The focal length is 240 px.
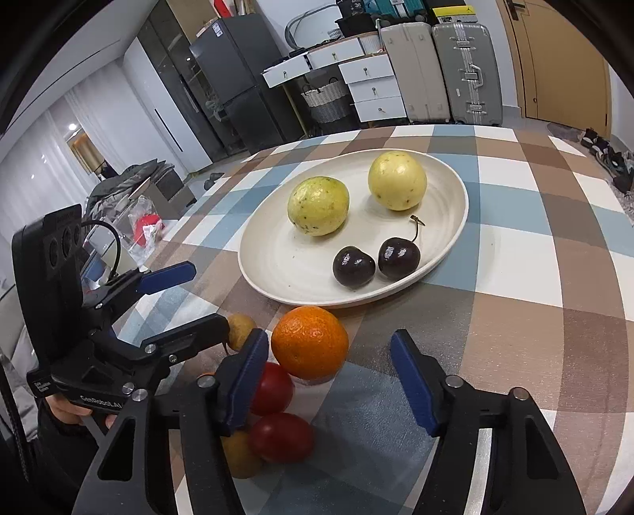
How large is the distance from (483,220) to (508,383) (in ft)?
0.454

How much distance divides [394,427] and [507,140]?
38.8 cm

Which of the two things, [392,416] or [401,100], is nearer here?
[392,416]

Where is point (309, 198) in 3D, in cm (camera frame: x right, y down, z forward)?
(-1.6, -6.2, 19.2)

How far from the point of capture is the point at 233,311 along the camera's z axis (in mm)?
213

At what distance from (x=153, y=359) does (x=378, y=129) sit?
46.7cm

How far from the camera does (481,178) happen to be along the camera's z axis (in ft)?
0.696

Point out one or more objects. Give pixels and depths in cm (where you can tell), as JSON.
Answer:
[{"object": "cream plate", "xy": [277, 273], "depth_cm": 21.5}, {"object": "small brown fruit", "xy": [241, 330]}]

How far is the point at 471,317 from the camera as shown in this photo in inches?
5.31

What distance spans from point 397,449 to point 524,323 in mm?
109

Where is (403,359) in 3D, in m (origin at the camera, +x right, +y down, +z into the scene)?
(0.031, 0.036, 0.095)

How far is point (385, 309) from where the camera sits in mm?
162

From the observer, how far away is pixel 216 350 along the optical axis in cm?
18.9

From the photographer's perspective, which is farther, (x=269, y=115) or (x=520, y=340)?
(x=269, y=115)

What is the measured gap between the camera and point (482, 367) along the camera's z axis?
11.3cm

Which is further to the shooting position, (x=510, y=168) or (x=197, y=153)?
(x=197, y=153)

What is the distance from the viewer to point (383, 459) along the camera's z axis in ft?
0.331

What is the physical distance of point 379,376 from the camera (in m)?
0.134
